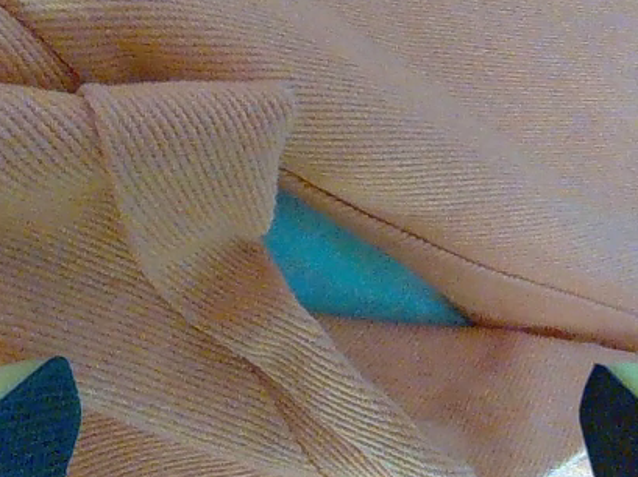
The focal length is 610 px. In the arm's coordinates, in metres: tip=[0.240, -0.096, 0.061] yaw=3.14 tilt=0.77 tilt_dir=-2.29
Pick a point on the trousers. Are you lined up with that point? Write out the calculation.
Trousers: at (198, 211)
Where the gripper would land if it went straight down: (280, 333)
Offset right in the picture ~ -0.016 m
Offset up in the picture ~ 0.022 m
Picture right, in the arm's axes = (cos(yaw), sin(yaw)) = (cos(3.14), sin(3.14)) = (-1.000, 0.002)
Picture up, in the arm's axes = (-sin(yaw), cos(yaw)) = (-0.002, -1.000)
Move = offset right * picture right + offset up * picture up = -0.016 * (-1.000, 0.002) + 0.022 * (-0.002, -1.000) = (0.016, -0.022) m
New position = tip + move = (0.240, -0.096) + (0.016, -0.022) = (0.256, -0.118) m
Length of the move = sqrt(0.016**2 + (-0.022)**2) = 0.027 m
Lined up (within 0.02 m)? 0.027 >= 0.02, so no
